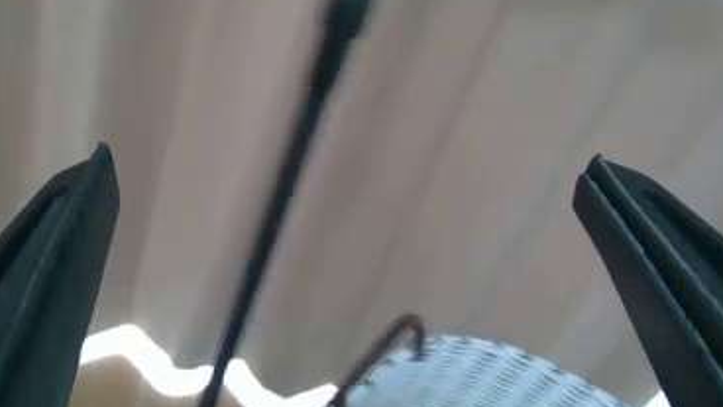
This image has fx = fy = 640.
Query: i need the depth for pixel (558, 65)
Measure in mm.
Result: The camera is 826 mm from pixel (558, 65).
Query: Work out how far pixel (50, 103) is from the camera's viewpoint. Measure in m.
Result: It's roughly 0.775 m from the lens.
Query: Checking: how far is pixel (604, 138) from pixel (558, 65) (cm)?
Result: It comes to 14.0 cm.
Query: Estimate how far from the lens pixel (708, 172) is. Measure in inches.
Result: The depth is 34.9 in.
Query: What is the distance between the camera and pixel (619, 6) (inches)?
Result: Maybe 31.2 in.
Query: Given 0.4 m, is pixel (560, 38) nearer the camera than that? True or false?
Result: False.
